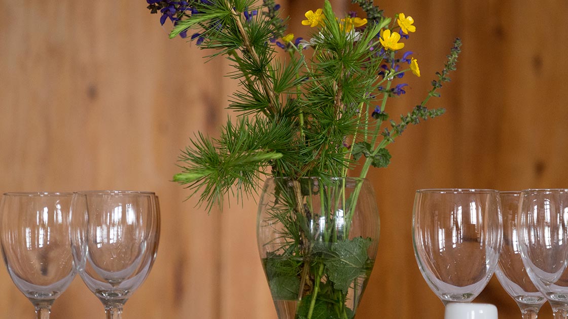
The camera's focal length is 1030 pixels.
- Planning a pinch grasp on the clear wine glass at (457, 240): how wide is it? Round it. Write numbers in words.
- Seven centimetres
